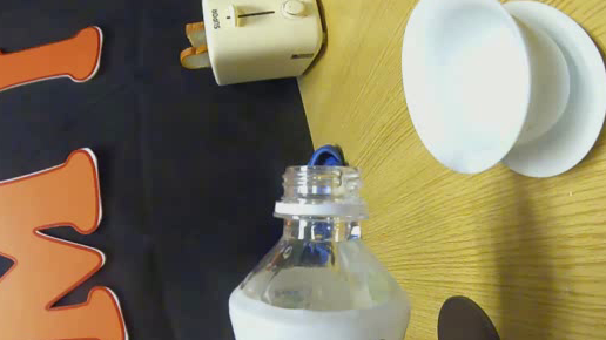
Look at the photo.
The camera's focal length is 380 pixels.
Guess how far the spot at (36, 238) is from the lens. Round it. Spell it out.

fifty centimetres

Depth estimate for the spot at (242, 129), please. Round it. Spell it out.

sixty-four centimetres

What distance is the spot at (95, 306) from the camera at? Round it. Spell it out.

forty-nine centimetres

